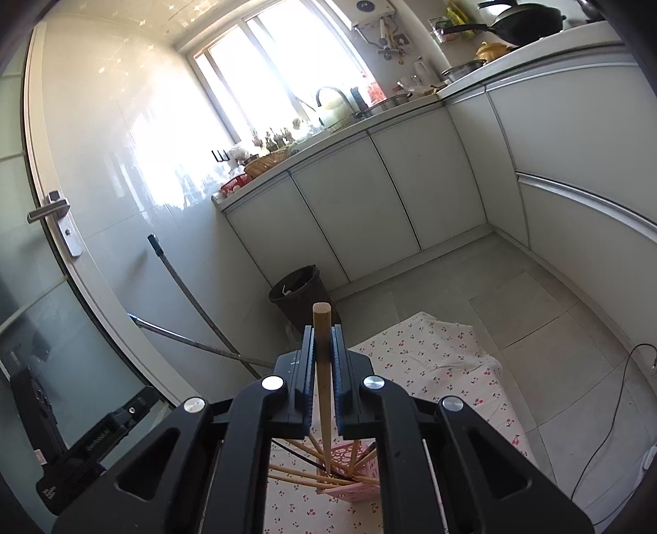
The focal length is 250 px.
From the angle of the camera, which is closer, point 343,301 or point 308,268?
point 308,268

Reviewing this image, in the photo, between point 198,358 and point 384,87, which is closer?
point 198,358

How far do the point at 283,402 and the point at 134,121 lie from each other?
126.6cm

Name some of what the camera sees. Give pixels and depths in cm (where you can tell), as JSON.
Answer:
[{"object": "glass door", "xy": [49, 288]}, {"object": "wooden chopstick", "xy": [321, 362]}, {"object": "holder", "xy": [349, 489], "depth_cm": 23.2}, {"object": "cable", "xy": [616, 411]}]

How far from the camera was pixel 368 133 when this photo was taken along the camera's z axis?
0.986 meters

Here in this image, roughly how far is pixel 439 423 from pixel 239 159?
1.805 metres

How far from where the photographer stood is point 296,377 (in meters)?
0.087

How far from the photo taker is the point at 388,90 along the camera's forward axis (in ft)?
4.211

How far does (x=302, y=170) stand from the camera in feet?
3.567

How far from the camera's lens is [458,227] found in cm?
114.1

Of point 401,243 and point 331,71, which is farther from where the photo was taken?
point 331,71

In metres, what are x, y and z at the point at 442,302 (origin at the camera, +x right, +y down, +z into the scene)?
(0.493, 0.127, 0.966)

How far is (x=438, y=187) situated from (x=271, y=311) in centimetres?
102.2

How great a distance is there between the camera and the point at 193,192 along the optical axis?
103.0cm

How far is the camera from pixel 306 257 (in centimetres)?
127.8

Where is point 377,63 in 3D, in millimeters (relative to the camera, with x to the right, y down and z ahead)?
(350, -1357, 1212)

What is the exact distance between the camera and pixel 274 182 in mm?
1122

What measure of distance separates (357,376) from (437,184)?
1185 millimetres
